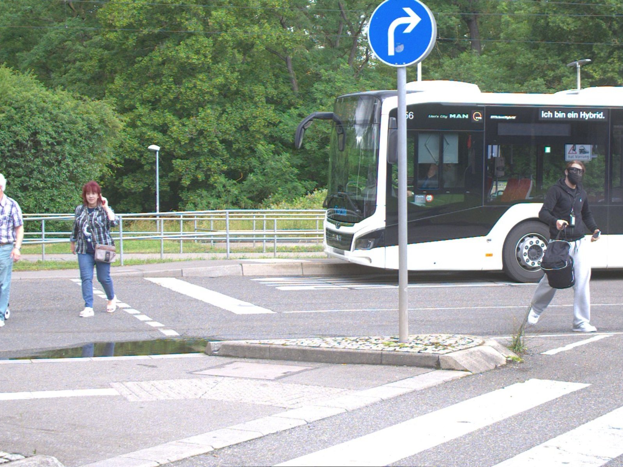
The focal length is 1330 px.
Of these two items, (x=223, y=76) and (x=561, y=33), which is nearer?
(x=561, y=33)

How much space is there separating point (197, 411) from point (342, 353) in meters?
2.43

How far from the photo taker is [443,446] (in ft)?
25.9

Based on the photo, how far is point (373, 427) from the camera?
850 centimetres

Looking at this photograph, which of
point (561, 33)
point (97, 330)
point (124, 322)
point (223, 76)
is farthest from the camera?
point (223, 76)

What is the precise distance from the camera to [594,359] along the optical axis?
11.7 m

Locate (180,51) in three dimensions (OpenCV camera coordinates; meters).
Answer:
(-6.19, -8.58, 63.18)

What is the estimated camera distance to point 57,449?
753cm

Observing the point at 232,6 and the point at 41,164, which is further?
the point at 232,6

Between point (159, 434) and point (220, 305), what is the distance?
27.7ft

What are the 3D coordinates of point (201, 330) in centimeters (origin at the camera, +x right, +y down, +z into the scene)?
(-115, 102, 1402)

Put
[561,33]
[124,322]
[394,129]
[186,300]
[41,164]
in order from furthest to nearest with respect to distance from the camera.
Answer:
[561,33] → [41,164] → [394,129] → [186,300] → [124,322]

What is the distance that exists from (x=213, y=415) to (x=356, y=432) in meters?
1.06

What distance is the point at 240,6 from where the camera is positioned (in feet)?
211

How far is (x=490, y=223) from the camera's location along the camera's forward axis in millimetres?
19909

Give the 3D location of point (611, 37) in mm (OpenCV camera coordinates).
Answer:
(11343, -7384, 50355)

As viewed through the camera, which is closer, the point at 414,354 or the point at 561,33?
the point at 414,354

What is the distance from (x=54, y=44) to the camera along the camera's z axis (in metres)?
77.4

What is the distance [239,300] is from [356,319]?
2737 millimetres

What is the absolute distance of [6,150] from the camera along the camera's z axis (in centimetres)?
4112

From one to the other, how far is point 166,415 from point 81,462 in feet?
4.93

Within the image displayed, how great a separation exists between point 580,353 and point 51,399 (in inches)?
199

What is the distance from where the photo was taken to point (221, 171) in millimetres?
60869
